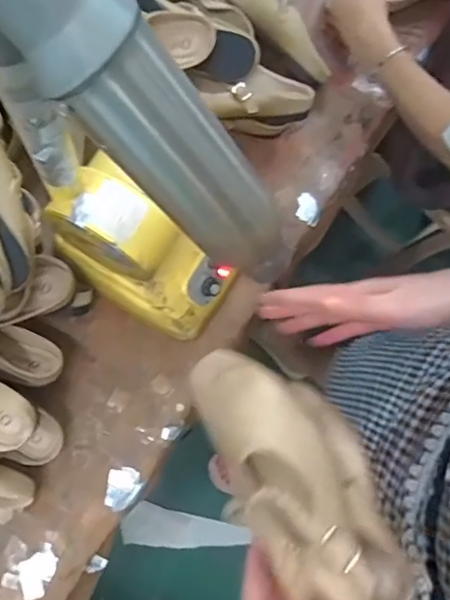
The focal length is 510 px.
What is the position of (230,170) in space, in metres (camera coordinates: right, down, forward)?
(0.002, -0.074, 0.290)

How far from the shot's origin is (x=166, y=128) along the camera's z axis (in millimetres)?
248

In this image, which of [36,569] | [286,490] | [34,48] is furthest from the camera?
[36,569]

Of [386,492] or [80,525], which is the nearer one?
[386,492]

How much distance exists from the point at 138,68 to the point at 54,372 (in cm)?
39.4

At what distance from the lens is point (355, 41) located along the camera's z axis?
68.7 centimetres

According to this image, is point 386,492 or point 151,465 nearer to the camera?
point 386,492

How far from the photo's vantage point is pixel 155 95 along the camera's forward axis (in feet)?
0.780

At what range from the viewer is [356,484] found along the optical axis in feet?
1.281

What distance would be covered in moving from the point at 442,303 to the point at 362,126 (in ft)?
1.253

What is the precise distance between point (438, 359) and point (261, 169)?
0.320 meters

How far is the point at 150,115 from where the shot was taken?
239mm

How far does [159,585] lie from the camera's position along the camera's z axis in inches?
52.24

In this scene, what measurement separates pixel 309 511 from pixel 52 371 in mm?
321

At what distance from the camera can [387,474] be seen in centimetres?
52.9

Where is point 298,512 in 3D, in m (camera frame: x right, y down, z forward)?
(0.044, 0.134, 0.334)

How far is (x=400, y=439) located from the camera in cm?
53.5

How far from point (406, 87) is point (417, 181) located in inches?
9.35

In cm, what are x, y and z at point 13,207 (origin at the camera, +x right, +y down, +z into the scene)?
(-21.0, -9.2, 47.9)

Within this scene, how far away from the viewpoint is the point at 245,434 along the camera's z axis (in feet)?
1.191

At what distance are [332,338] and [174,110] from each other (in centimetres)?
31.4

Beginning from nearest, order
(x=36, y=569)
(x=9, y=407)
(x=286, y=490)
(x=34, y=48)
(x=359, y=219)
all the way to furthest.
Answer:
(x=34, y=48) < (x=286, y=490) < (x=9, y=407) < (x=36, y=569) < (x=359, y=219)
